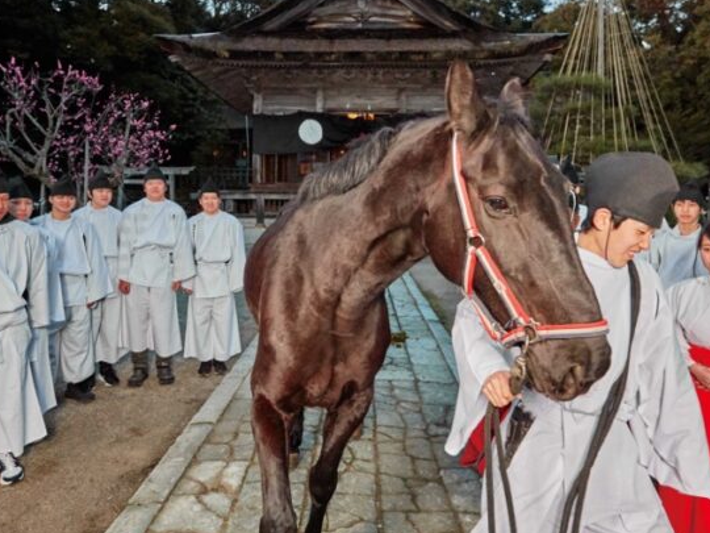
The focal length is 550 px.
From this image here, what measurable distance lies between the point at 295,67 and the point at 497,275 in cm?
703

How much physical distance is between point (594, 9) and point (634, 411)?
85.7 ft

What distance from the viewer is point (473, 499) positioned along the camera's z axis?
139 inches

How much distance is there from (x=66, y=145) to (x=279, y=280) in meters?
26.1

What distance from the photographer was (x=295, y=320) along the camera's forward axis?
2.35 m

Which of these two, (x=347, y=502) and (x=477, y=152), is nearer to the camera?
(x=477, y=152)

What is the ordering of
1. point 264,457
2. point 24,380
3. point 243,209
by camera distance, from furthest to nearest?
1. point 243,209
2. point 24,380
3. point 264,457

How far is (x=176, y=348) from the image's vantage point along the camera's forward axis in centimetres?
633

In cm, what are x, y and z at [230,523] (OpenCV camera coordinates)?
(-73, 151, 325)

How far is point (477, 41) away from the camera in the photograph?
780 cm

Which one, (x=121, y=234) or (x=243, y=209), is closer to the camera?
(x=121, y=234)

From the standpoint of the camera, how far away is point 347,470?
3.94m

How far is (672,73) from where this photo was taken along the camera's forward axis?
95.7ft

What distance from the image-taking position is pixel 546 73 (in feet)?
73.6

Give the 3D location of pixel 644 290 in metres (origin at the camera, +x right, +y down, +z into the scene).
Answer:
(1.13, 0.09, 2.11)

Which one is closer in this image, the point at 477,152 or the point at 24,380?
the point at 477,152

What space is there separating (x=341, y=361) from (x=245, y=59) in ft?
21.0

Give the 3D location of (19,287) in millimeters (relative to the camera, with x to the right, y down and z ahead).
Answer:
(-2519, 155, 4135)

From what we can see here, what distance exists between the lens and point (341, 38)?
7.79 metres

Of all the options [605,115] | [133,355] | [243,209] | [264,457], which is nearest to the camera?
[264,457]

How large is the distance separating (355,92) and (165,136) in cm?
2121

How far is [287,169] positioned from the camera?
16715 mm

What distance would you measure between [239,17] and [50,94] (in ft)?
54.4
